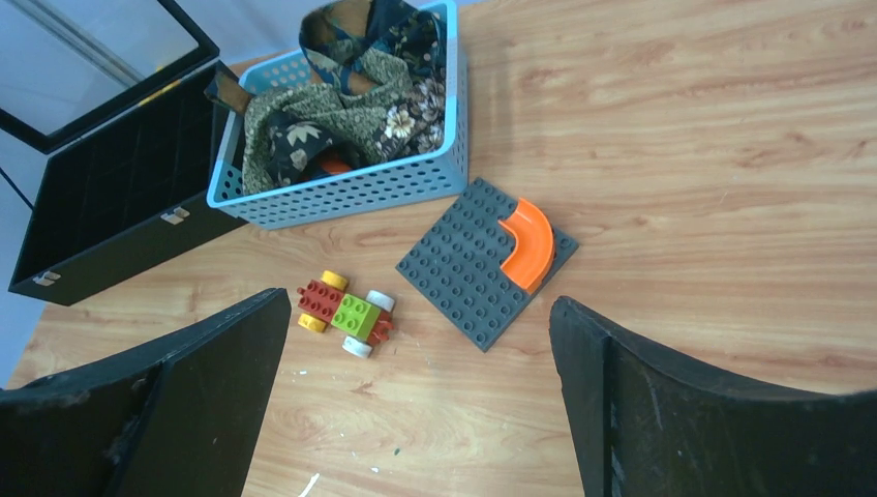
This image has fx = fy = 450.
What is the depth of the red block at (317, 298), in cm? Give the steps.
Real size: about 3.3 cm
Endpoints: (310, 313), (325, 284)
Size in pixels = sqrt((325 - 310)^2 + (313 - 284)^2) = 33 px
Depth = focal length * real size / size in pixels = 450 * 3.3 / 33 = 45.0 cm
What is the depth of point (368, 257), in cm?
48.0
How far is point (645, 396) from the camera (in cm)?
7.9
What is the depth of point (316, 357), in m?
0.45
